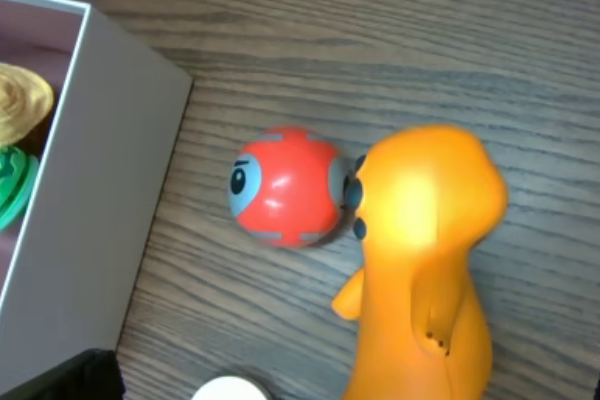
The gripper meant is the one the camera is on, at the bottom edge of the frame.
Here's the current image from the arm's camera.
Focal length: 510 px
lateral offset of the red ball from the gripper fingers in inches? Use signs: + is left.
1.1
how far in front of the tool tip is the red ball, along the approach
(Unit: inches)
5.4
Give me the fingertip distance to the painted eye at (247,173). (Unit: inches)
5.8
